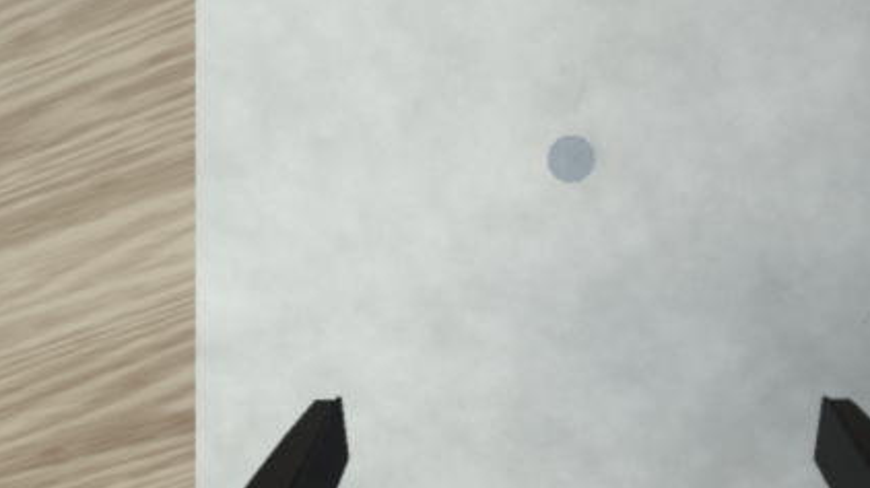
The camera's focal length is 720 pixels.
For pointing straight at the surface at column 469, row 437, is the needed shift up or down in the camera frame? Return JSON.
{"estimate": "down"}
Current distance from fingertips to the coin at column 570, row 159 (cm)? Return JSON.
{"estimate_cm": 20.6}
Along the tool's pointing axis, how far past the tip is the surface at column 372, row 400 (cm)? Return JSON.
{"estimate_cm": 20.8}
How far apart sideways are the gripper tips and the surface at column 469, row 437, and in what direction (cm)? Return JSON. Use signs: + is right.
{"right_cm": -5.0}
